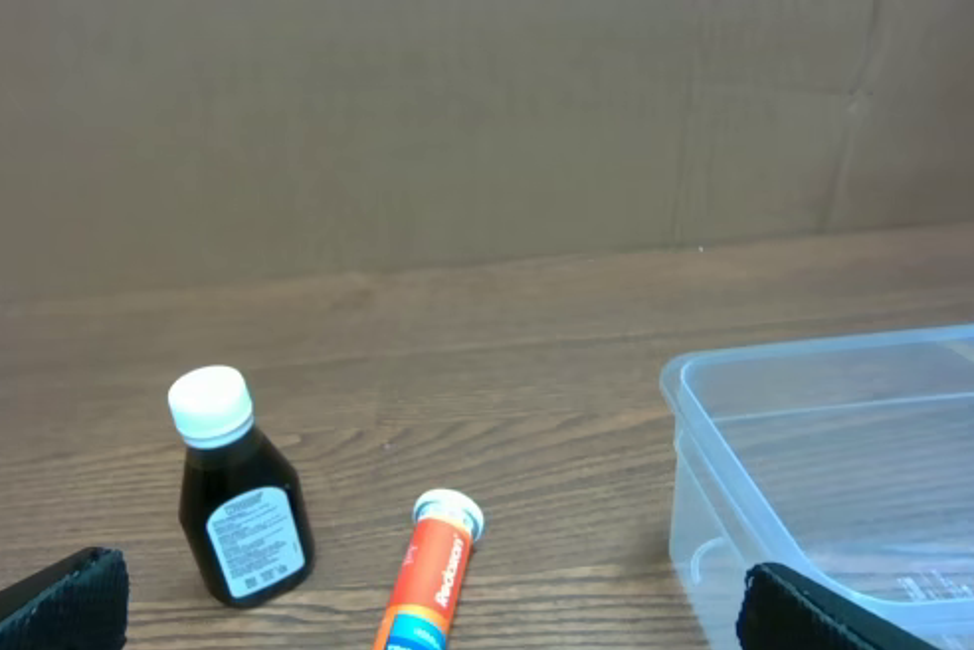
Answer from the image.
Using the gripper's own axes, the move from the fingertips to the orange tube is 0 in to the left, 5 in down and 4 in forward.
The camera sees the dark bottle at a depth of 10 in.
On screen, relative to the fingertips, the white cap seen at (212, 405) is higher.
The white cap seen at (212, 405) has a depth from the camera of 10 in.
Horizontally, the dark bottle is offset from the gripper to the left.
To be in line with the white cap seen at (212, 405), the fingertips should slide 3 in to the left.
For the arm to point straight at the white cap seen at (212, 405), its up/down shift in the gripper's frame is 2 in down.
